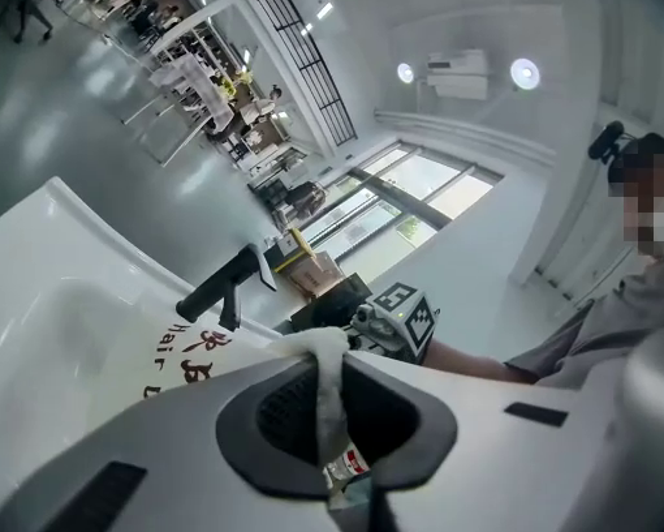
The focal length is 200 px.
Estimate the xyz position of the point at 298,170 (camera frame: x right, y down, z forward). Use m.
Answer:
(-0.979, -2.838, 5.393)

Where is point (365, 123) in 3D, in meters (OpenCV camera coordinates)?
(1.061, -4.451, 5.250)

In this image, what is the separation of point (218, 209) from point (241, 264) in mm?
2068

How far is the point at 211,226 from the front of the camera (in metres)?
1.571

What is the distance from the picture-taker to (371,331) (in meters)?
0.263

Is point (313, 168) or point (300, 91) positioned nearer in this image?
point (300, 91)

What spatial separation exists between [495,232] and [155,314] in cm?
327.5

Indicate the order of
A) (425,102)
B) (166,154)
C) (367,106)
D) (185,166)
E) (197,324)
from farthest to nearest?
(367,106) > (425,102) > (185,166) > (166,154) > (197,324)

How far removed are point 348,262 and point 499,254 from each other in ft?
7.662

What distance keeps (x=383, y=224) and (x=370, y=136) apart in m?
3.570

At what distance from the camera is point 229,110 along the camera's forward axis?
1.124m

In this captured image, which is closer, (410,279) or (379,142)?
(410,279)

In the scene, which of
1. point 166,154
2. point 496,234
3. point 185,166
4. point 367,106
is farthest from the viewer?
point 367,106

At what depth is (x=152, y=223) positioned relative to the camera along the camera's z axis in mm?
879

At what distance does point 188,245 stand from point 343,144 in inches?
231.21

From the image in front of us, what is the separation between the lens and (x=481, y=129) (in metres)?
2.807

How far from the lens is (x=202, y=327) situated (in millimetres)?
310

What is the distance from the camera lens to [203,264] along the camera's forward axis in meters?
1.182

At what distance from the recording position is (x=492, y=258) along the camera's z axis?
2.110 m

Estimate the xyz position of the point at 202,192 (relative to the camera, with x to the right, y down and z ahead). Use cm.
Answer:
(-134.5, -75.7, 173.5)

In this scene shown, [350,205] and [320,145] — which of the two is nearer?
[350,205]

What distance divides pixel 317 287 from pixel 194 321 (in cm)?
276.3

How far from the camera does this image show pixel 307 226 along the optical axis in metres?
4.471
